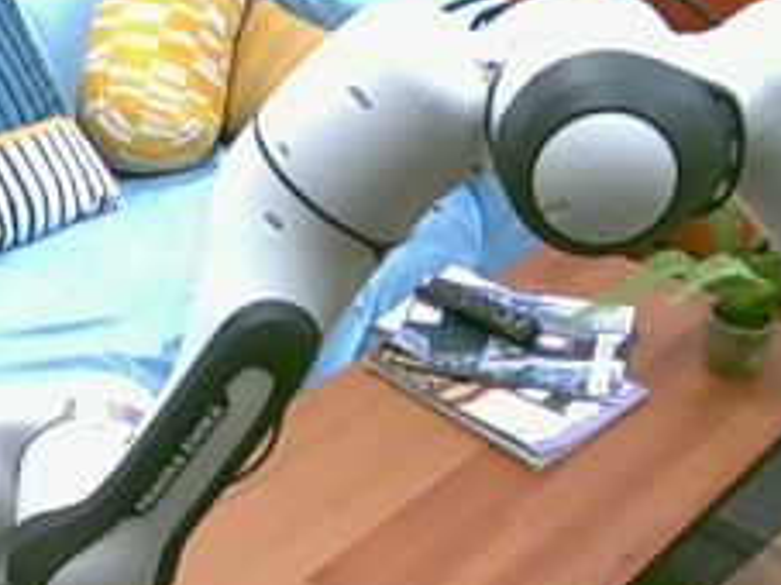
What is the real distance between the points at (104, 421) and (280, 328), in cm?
16.8
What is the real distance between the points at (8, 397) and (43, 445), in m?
0.04
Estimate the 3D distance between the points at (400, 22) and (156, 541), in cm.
32.6
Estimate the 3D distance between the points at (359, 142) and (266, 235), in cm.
7.4
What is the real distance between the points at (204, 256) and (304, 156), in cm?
8.6
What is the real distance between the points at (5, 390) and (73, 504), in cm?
11.4
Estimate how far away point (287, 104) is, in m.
0.75
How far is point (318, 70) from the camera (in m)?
0.74
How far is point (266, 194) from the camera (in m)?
0.75
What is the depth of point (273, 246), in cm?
75.2
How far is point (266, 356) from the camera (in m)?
0.76
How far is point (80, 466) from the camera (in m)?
0.83
